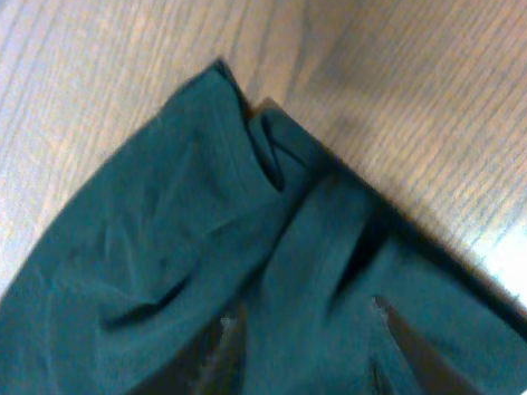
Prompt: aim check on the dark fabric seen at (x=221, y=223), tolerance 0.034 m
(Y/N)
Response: N.

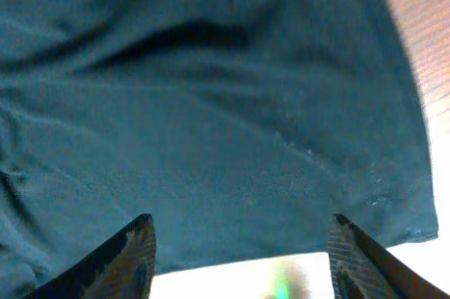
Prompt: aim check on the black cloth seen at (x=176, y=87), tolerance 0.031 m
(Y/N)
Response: N.

